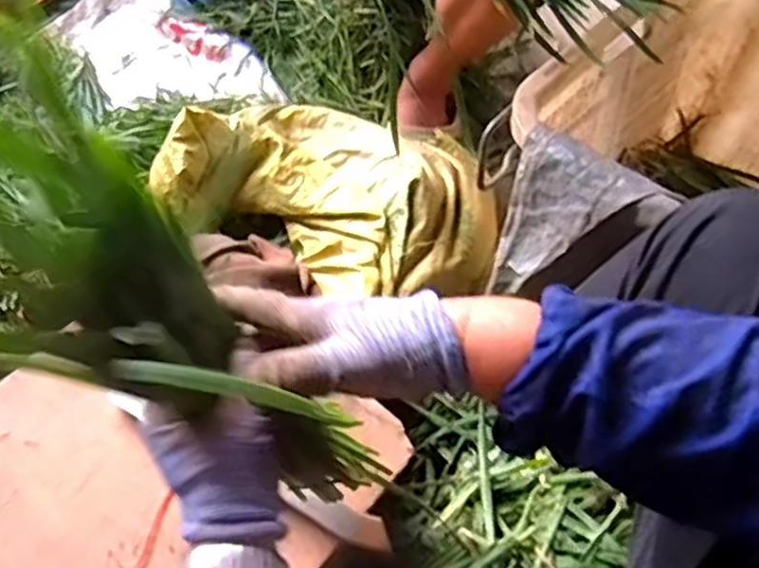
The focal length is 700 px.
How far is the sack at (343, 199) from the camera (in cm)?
84.7
